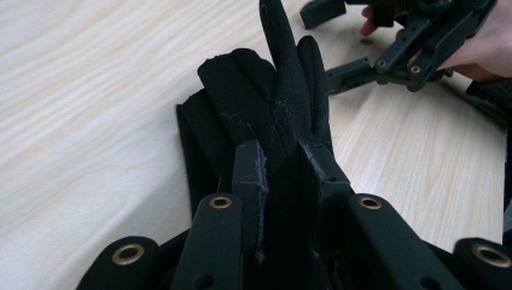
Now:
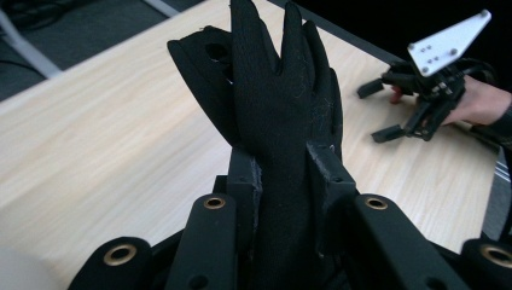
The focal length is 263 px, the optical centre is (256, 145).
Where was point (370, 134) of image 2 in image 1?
hidden
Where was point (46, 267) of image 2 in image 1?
out of view
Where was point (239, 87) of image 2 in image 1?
moved
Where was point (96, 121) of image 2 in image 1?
out of view
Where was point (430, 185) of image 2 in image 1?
[418, 184]
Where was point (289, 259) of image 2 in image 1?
moved
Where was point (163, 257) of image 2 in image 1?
on the gripper
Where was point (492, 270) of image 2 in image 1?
on the gripper
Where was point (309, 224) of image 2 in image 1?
on the gripper
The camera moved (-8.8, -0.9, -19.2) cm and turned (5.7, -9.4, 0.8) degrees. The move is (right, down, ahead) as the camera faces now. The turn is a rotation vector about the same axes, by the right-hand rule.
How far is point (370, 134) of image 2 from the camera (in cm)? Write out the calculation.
Same point in image 1: hidden, so can't triangulate
Depth ≈ 40.3 cm
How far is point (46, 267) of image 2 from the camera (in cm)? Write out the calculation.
Same point in image 1: out of view, so can't triangulate
Depth ≈ 25.9 cm
